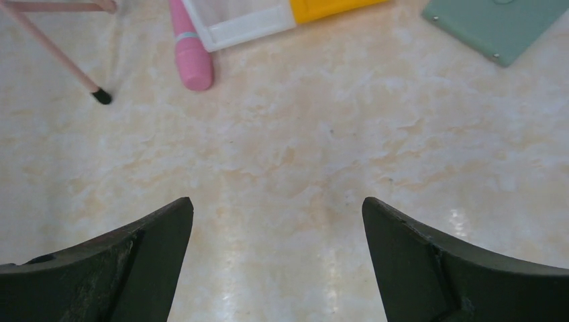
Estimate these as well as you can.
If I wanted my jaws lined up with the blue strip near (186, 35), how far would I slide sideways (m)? 0.123 metres left
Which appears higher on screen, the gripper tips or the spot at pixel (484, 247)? The gripper tips
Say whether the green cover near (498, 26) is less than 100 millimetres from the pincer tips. No
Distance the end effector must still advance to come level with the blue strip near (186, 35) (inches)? 11.4 inches
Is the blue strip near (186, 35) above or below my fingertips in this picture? Above
